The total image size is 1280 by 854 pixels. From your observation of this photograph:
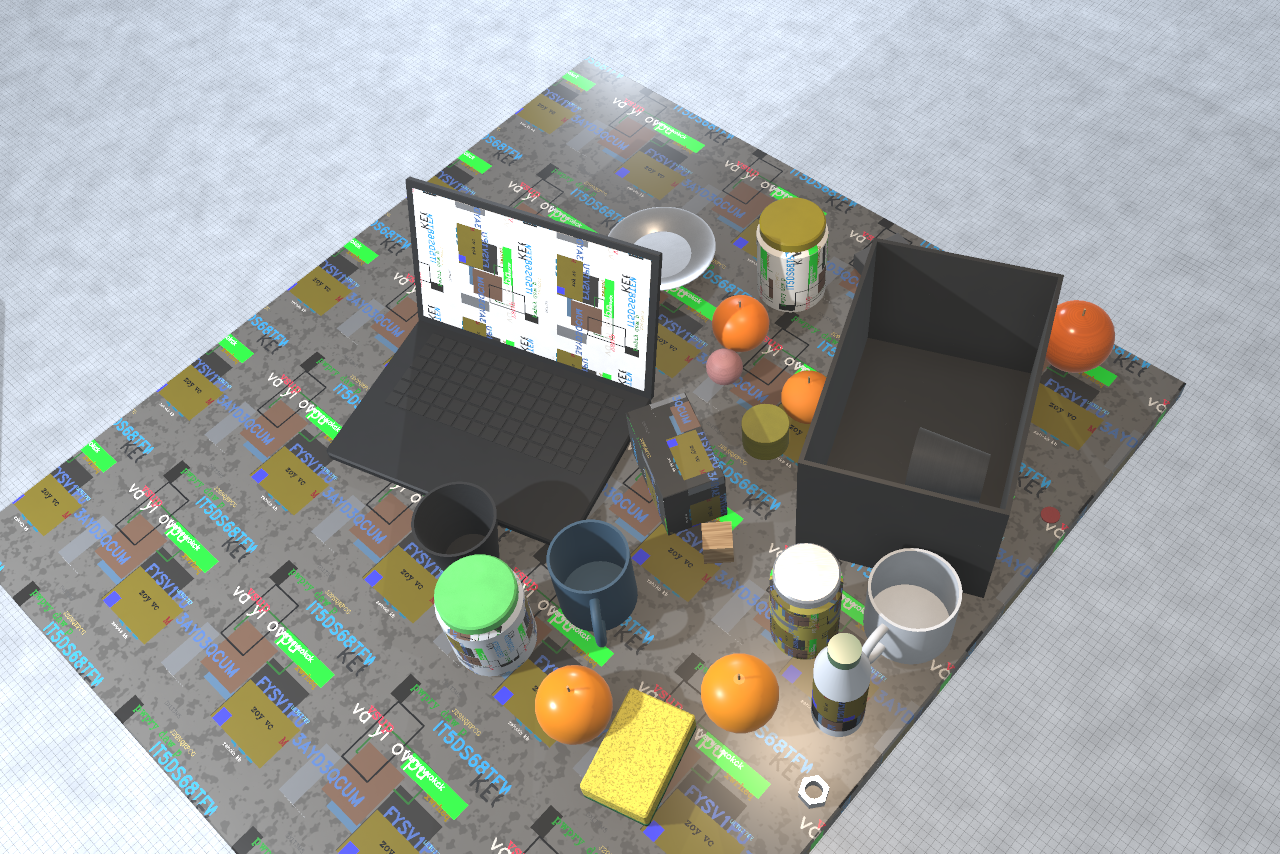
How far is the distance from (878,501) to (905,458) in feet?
0.639

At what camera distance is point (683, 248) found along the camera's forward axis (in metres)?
1.569

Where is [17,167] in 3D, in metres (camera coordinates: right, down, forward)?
(-1.367, -0.570, 2.708)

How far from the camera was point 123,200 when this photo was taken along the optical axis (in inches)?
103.06

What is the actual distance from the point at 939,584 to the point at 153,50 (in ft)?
7.971

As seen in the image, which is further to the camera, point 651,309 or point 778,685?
point 651,309

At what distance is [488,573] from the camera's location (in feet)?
3.965

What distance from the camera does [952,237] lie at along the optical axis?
2351 millimetres

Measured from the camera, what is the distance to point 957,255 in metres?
1.306

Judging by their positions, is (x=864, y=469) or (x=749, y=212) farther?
(x=749, y=212)

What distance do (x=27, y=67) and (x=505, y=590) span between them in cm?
237.7

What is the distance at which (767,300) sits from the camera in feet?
4.907

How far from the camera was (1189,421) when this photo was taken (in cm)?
207.6

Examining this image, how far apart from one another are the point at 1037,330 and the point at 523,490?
0.594 meters

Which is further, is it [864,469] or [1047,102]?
[1047,102]

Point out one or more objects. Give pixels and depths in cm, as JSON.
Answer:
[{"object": "cup", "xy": [947, 466], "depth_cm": 128.0}, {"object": "nut", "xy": [817, 783], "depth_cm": 116.7}]

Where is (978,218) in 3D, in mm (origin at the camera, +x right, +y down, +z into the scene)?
(651, -401, 2372)

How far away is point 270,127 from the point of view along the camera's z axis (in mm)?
2706
